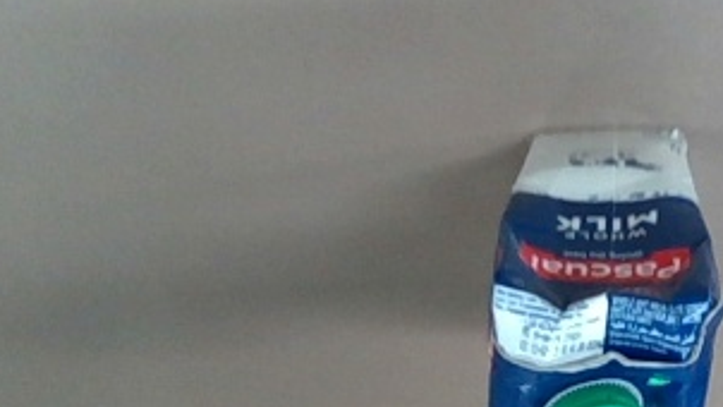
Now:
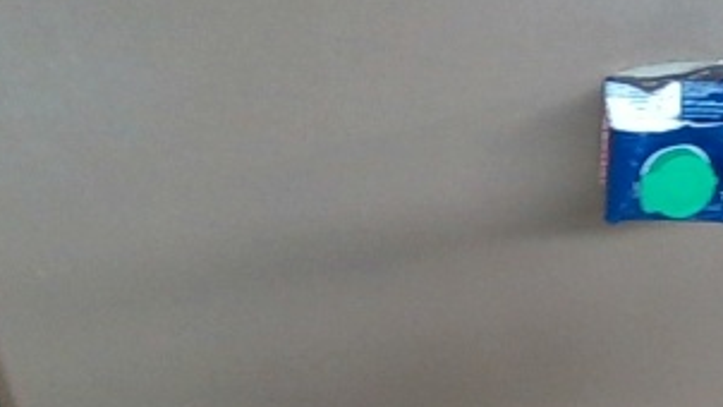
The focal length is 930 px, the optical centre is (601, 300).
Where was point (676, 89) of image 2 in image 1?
[601, 308]
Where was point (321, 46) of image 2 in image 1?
[113, 60]
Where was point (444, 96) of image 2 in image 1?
[288, 144]
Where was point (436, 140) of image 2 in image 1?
[278, 200]
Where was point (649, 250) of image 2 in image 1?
hidden
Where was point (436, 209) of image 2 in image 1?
[276, 288]
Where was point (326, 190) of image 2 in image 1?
[124, 252]
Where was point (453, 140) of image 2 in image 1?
[301, 202]
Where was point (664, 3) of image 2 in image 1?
[601, 48]
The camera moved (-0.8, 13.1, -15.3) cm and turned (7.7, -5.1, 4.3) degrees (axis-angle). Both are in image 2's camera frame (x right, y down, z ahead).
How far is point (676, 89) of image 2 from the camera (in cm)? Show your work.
Same point in image 1: (601, 308)
Lens distortion: small
With the camera's turn undone = (601, 308) rotated by (-7.7, 5.1, -4.3) degrees = (690, 431)
Disparity in y = 431 − 89 = 342 px
Pixels from centre = 431 − 300 = 131 px
Depth = (focal length × move down − pixels from centre × move ahead) ÷ disparity = (930 × 13.1 − 131 × (-15.3)) ÷ 342 = (12183 − (-2004.3)) ÷ 342 = 14187.3 ÷ 342 = 41.5 cm
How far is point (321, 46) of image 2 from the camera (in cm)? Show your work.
Same point in image 1: (113, 60)
Lens distortion: small
With the camera's turn undone = (113, 60) rotated by (-7.7, 5.1, -4.3) degrees = (213, 228)
Disparity in y = 228 − 46 = 182 px
Pixels from centre = 228 − 300 = -72 px
Depth = (focal length × move down − pixels from centre × move ahead) ÷ disparity = (930 × 13.1 − (-72) × (-15.3)) ÷ 182 = (12183 − 1101.6) ÷ 182 = 11081.4 ÷ 182 = 60.9 cm
